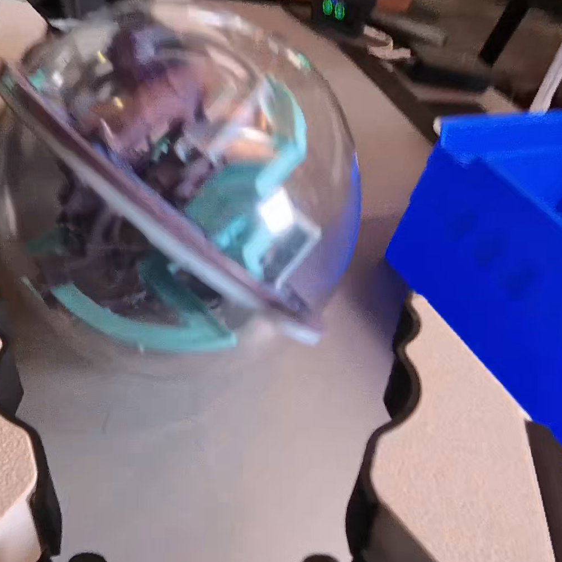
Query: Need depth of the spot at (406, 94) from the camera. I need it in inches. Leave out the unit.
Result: 23.5
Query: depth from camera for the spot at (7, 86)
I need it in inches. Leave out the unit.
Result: 4.5
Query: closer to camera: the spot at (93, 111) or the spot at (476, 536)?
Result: spot at (476, 536)
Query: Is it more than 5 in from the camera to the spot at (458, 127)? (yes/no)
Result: Yes.
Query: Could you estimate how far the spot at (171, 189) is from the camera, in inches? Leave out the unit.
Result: 5.1
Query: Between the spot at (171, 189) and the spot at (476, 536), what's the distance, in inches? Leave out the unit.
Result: 4.2
